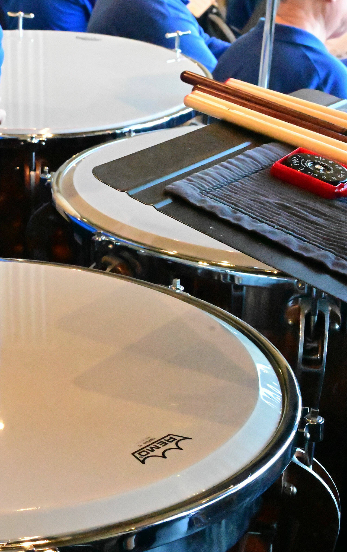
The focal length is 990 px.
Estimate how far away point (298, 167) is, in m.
1.54
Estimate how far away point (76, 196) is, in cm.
212.7
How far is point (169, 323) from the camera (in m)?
1.71
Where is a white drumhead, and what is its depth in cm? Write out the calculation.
Pixel: (132, 211)
Opposite edges: (66, 167), (273, 269)
Span in the image = sqrt((273 - 66)^2 + (269 - 167)^2) = 231 px
True span ≈ 48.1 cm
Depth = focal length * true span / span in the image = 990 * 48.1 / 231 = 206.1 cm
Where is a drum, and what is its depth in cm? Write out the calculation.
Pixel: (167, 245)
Opposite edges: (57, 172), (295, 329)
Span in the image = sqrt((295 - 57)^2 + (329 - 172)^2) = 285 px
True span ≈ 55.9 cm
Depth = focal length * true span / span in the image = 990 * 55.9 / 285 = 194.2 cm
